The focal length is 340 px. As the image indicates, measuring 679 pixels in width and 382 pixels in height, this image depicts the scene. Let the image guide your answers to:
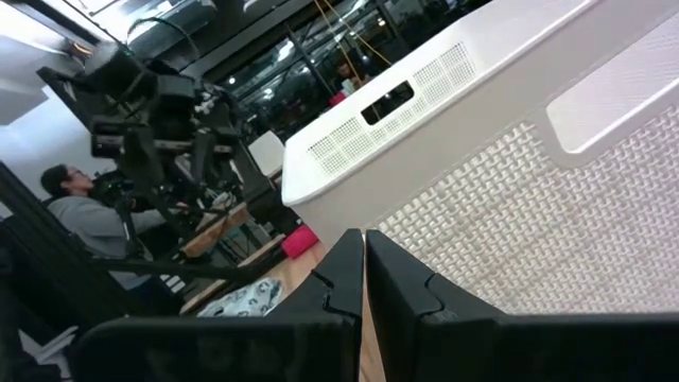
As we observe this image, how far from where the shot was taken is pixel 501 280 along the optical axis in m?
0.181

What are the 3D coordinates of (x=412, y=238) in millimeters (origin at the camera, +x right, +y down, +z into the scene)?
(35, 23, 165)

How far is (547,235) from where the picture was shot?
17.7 cm

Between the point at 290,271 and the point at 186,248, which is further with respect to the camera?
the point at 186,248

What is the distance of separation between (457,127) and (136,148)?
0.416 metres

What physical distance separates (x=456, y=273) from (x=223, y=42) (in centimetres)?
407.1

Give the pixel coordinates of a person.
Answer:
(73,212)

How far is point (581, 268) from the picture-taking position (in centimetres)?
18.6

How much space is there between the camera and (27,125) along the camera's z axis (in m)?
2.912

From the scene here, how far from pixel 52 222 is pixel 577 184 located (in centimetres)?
81.1

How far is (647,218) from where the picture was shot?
18.2cm

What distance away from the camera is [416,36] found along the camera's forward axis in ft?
12.435

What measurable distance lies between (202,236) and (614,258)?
6.144 ft

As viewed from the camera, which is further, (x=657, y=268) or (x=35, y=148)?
(x=35, y=148)

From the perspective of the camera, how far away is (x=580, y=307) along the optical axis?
19.3 cm

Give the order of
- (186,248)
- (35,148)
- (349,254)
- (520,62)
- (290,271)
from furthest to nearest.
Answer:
1. (35,148)
2. (186,248)
3. (290,271)
4. (520,62)
5. (349,254)

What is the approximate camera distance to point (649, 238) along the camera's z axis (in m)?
0.187

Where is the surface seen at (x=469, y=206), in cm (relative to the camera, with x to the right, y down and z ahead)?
(6.2, 0.7, 16.4)
